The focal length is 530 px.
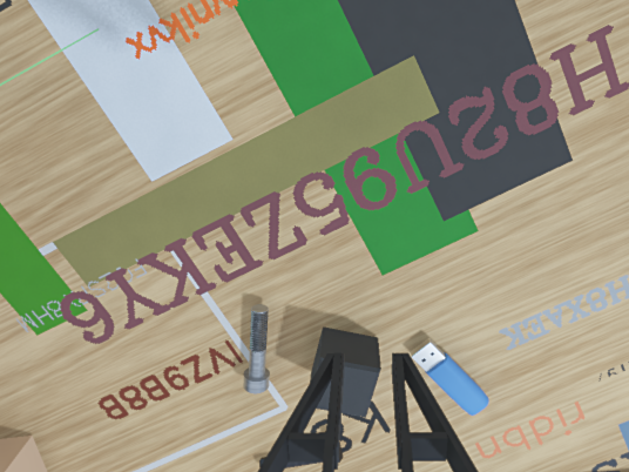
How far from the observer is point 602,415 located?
0.270 metres

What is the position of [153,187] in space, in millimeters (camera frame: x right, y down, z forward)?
(-68, -21, 235)

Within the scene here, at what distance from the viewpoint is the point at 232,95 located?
21.8cm

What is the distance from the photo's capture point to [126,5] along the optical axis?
0.208 m

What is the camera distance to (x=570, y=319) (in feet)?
0.816

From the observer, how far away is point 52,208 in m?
0.242

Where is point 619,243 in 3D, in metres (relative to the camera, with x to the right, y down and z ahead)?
(0.141, 0.004, 0.232)

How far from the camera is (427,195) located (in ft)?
0.752

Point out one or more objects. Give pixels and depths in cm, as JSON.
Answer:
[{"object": "bolt", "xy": [257, 354], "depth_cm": 25.3}, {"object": "plug", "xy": [450, 377], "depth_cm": 25.4}, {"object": "cube", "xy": [356, 366], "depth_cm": 23.3}]

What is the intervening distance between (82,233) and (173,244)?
0.039 m

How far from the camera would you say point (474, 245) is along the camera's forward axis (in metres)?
0.237

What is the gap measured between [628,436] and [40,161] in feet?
1.044

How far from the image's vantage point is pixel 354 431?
28.1 centimetres
